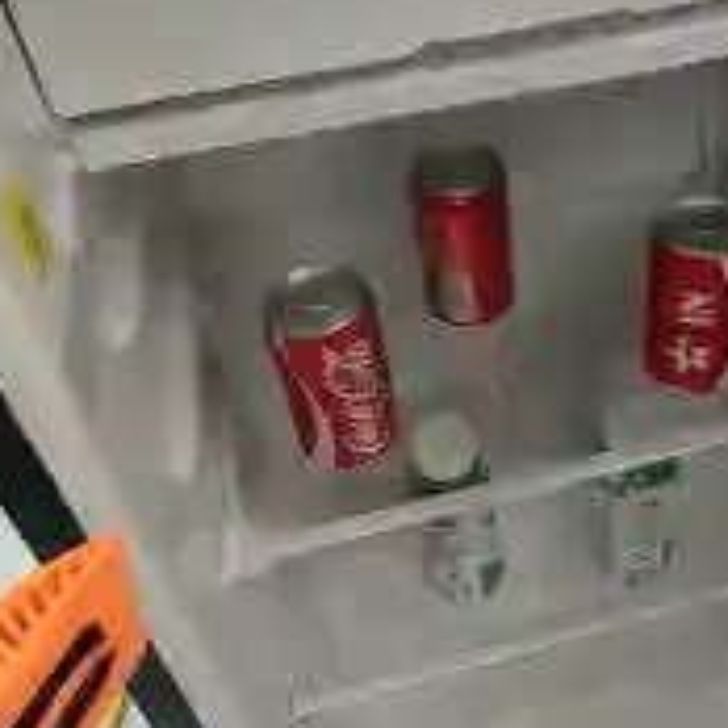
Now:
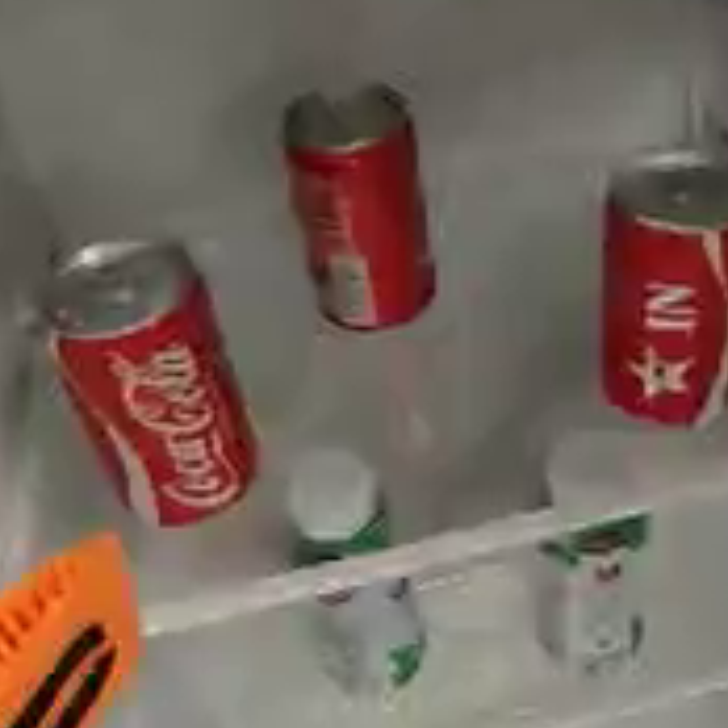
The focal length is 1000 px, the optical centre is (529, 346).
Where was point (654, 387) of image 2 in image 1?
[684, 365]
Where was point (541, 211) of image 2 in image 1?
[586, 225]
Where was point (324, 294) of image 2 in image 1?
[435, 298]
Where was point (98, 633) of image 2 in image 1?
on the gripper
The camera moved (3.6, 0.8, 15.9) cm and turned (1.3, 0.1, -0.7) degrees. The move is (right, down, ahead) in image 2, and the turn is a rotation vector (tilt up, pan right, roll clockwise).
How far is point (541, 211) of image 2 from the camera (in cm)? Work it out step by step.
Same point in image 1: (586, 225)
Lens distortion: small
With the camera's turn undone = (586, 225) rotated by (-1.3, -0.1, 0.7) degrees = (585, 249)
Shift in x = 585 - 541 = 44 px
Pixels from centre = 585 - 529 = 56 px
Depth = (focal length * move right - pixels from centre * move ahead) / shift = (1000 * 3.6 - 56 * 15.9) / 44 = (3600 - 890.4) / 44 = 2709.6 / 44 = 61.6 cm
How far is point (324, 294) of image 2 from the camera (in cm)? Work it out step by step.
Same point in image 1: (435, 298)
Lens distortion: small
With the camera's turn undone = (435, 298) rotated by (-1.3, -0.1, 0.7) degrees = (434, 320)
Shift in x = 434 - 324 = 110 px
Pixels from centre = 434 - 529 = -95 px
Depth = (focal length * move right - pixels from centre * move ahead) / shift = (1000 * 3.6 - (-95) * 15.9) / 110 = (3600 - (-1510.5)) / 110 = 5110.5 / 110 = 46.5 cm
